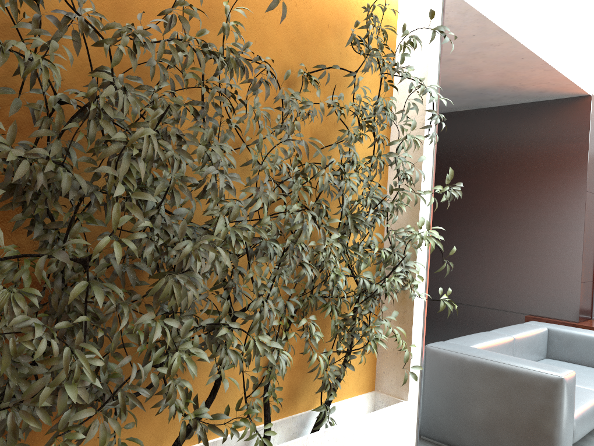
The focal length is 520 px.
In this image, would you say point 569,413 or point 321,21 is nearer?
point 321,21

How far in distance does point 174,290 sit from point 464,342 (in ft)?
8.90

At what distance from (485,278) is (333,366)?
13.4 ft

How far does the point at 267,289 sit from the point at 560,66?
412cm

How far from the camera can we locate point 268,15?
2568 mm

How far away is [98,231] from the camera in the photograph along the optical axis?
1999 millimetres

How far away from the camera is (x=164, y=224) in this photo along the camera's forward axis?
182cm

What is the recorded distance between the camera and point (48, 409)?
1781 mm

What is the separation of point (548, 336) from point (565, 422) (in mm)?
1841

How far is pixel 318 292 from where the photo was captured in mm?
2818

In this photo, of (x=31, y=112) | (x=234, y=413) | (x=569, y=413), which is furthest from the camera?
(x=569, y=413)

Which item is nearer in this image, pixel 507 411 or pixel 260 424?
pixel 260 424

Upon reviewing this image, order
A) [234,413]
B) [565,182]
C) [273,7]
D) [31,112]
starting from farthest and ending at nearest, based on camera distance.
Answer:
[565,182]
[234,413]
[273,7]
[31,112]

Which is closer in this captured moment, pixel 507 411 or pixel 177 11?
pixel 177 11

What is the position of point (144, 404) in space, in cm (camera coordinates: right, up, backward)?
(-64, -76, -217)

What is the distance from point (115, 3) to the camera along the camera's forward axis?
6.60ft

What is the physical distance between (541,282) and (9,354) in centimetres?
554

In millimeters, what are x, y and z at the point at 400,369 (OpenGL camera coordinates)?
(644, -906, -3200)

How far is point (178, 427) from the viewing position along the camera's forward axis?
2.29m

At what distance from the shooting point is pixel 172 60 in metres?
2.00

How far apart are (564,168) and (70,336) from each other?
538 centimetres

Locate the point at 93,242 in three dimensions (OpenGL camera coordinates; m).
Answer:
(-0.78, -0.08, -1.99)

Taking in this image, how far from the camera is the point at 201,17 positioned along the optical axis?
2.29m
